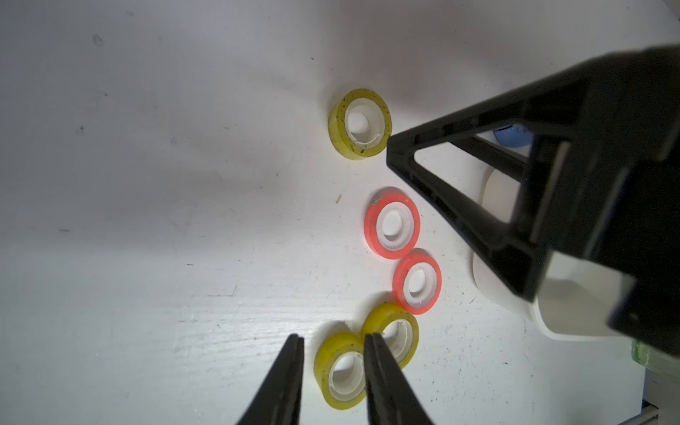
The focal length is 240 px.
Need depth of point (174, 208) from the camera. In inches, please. 5.8
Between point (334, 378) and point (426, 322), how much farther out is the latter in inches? 1.7
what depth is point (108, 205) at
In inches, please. 5.4
